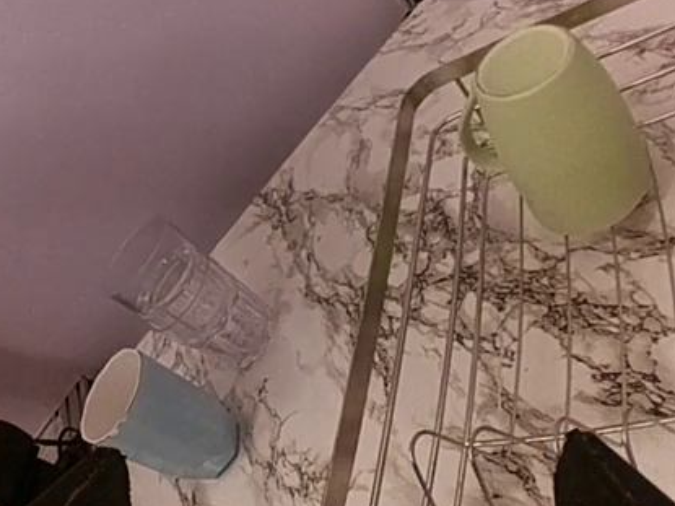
distance from camera to the spot at (586,498) - 9 centimeters
closer to viewer the spot at (140,423) vs the spot at (272,80) - the spot at (140,423)
range to the spot at (122,269) - 46 centimeters
deeper of the spot at (561,399) and the spot at (306,157) - the spot at (306,157)
3D dist the spot at (561,399) to the spot at (122,269) - 36 centimeters
camera range to the spot at (392,26) - 77 centimeters
